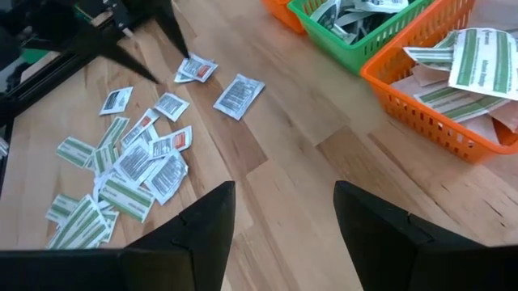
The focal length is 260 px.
Input: To make space for a caption beside the white printed packet @ (238, 96), away from the green strip @ (125, 190), should the image be padded on the left or right edge?
Output: right
Input: If you slide a card upward over the picture from the bottom, which of the white printed packet @ (238, 96) or the green strip @ (125, 190) disappears sooner?
Output: the green strip
Input: If you push the white printed packet @ (238, 96) sideways from its left side, as seen from the camera, does it move away from the gripper or toward the gripper?
Output: toward the gripper
Input: Seen from the camera, would moving rightward make the gripper's sideways miss of the green strip @ (125, 190) worse?
Output: yes
